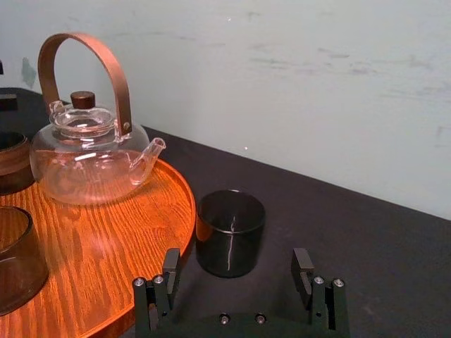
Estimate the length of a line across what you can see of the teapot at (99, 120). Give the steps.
Real size ≈ 17.4 cm
Opposite edges: (93, 203), (106, 46)
Apparent size = √((106 − 93)² + (203 − 46)²) = 158 px
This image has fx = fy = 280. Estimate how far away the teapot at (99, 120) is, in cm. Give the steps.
Distance = focal length × real size / apparent size = 280 × 17.4 / 158 = 30.8 cm
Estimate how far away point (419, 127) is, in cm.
35.4
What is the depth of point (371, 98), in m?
0.366
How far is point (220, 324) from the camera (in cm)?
11.9
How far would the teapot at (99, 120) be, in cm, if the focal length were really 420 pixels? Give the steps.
Distance = focal length × real size / apparent size = 420 × 17.4 / 158 = 46.3 cm
